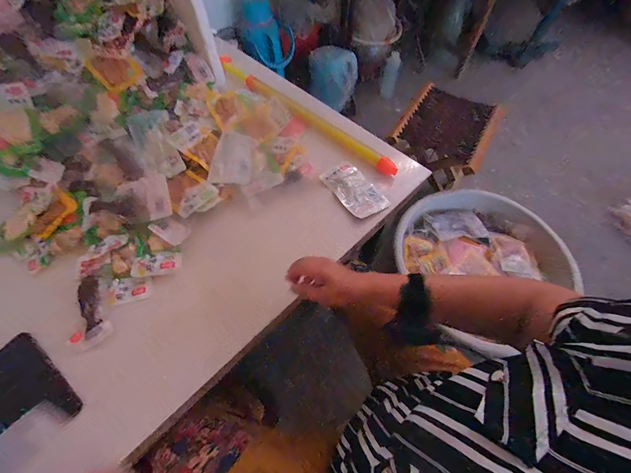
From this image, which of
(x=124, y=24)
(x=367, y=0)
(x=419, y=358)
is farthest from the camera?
(x=367, y=0)

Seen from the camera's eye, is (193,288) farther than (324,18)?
No

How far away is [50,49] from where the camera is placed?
22.60 inches

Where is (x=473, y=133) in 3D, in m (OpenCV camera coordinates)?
(0.510, -0.333, 0.916)

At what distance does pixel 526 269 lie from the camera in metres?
0.822

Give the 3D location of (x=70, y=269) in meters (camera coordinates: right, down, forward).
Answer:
(-0.418, 0.057, 0.484)

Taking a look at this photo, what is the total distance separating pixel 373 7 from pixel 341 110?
1.303 feet

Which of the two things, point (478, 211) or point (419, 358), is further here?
point (478, 211)

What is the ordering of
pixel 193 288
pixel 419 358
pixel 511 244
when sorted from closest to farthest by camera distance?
pixel 419 358 < pixel 193 288 < pixel 511 244

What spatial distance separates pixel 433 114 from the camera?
95.6 centimetres

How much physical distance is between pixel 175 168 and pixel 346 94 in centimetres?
95.1

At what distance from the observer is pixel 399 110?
4.588 ft

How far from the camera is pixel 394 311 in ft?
1.222

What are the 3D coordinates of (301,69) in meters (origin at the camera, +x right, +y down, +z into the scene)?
(-0.060, -0.726, 1.238)

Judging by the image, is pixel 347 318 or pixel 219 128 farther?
pixel 219 128

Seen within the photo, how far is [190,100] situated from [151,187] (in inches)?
9.71

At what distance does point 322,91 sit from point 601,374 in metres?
1.333

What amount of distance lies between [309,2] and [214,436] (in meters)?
1.397

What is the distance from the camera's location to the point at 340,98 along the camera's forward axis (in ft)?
4.187

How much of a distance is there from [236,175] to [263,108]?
0.203m

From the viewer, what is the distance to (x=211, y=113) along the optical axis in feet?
2.083

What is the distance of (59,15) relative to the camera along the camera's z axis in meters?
0.580

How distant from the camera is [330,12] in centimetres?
115.3
